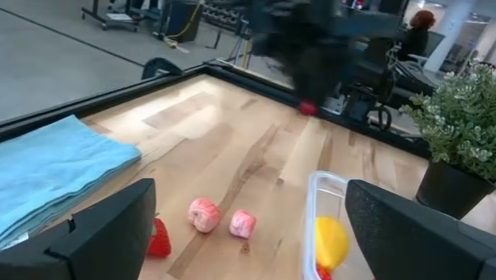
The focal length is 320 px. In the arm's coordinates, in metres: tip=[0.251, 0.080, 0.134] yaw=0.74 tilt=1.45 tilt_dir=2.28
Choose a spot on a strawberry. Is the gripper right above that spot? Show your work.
Strawberry: at (159, 249)
Going straight down, the gripper lands: below the picture
Gap right in the picture ≈ -0.028 m
Gap up in the picture ≈ 0.113 m
Picture right, in the arm's axes = (cos(yaw), sin(yaw)) = (cos(0.74), sin(0.74)) = (0.738, 0.674)
Picture up, in the arm's axes = (-sin(yaw), cos(yaw)) = (-0.674, 0.738)
Move = gap right · picture right + gap up · picture up = -0.028 · (0.738, 0.674) + 0.113 · (-0.674, 0.738) = (-0.097, 0.065) m
Target = tip + move = (0.251, 0.080) + (-0.097, 0.065) = (0.154, 0.145) m
Distance to move = √((-0.097)² + 0.065²) = 0.117 m
Lined up (within 0.02 m)? 0.117 ≥ 0.02, so no
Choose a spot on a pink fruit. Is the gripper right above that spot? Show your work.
Pink fruit: at (204, 214)
Going straight down, the gripper lands: below the picture
Gap right in the picture ≈ 0.007 m
Gap up in the picture ≈ 0.155 m
Picture right, in the arm's axes = (cos(yaw), sin(yaw)) = (cos(0.74), sin(0.74)) = (0.738, 0.674)
Picture up, in the arm's axes = (-sin(yaw), cos(yaw)) = (-0.674, 0.738)
Move = gap right · picture right + gap up · picture up = 0.007 · (0.738, 0.674) + 0.155 · (-0.674, 0.738) = (-0.099, 0.119) m
Target = tip + move = (0.251, 0.080) + (-0.099, 0.119) = (0.152, 0.199) m
Distance to move = √((-0.099)² + 0.119²) = 0.155 m
Lined up (within 0.02 m)? 0.155 ≥ 0.02, so no
